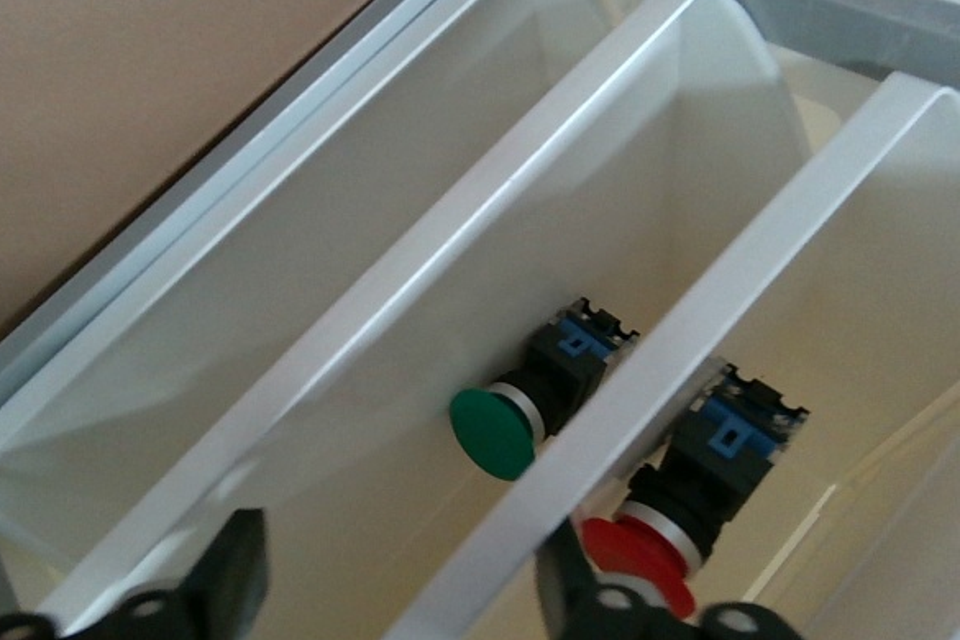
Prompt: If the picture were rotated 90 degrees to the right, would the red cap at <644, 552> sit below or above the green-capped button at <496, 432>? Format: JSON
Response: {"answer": "below"}

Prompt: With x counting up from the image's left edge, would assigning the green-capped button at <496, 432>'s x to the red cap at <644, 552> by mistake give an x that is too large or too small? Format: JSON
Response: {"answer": "too small"}

